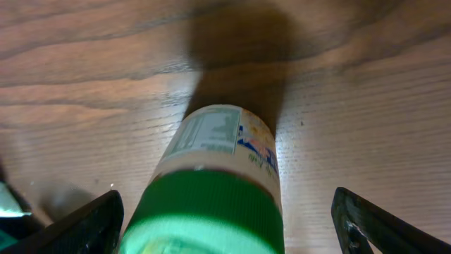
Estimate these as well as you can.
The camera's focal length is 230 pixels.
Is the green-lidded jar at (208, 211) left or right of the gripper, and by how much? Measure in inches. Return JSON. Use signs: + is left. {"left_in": 0.2}
